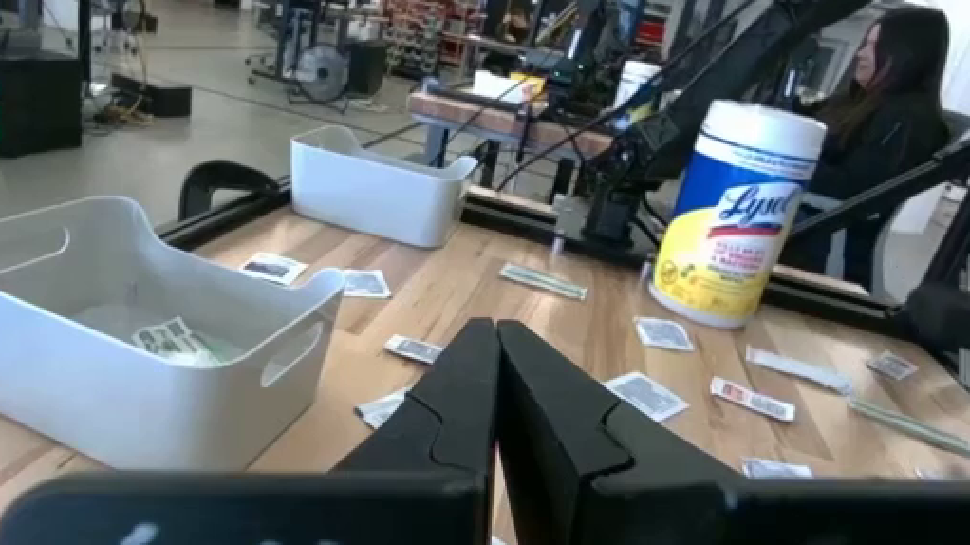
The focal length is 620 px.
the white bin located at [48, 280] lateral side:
Left
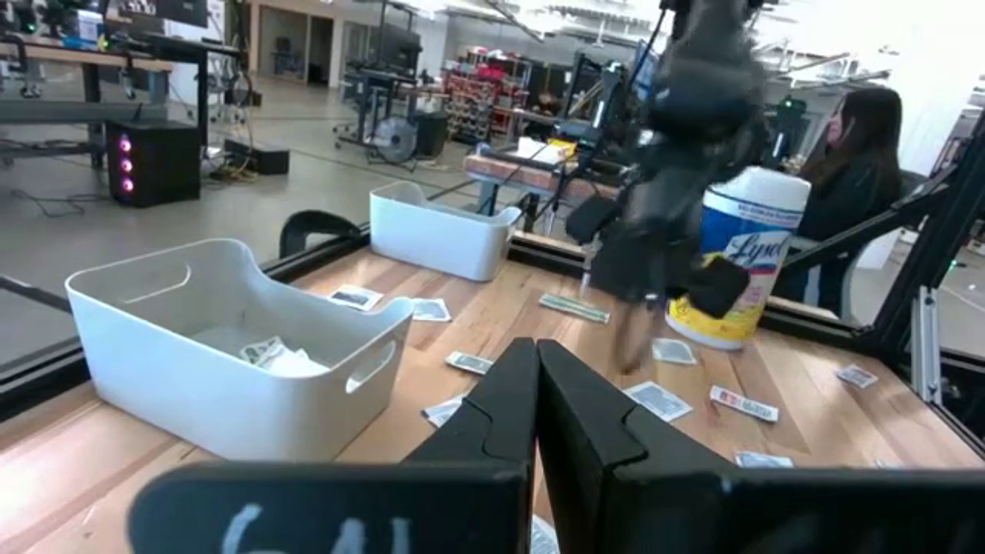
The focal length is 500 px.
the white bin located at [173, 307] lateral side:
Left
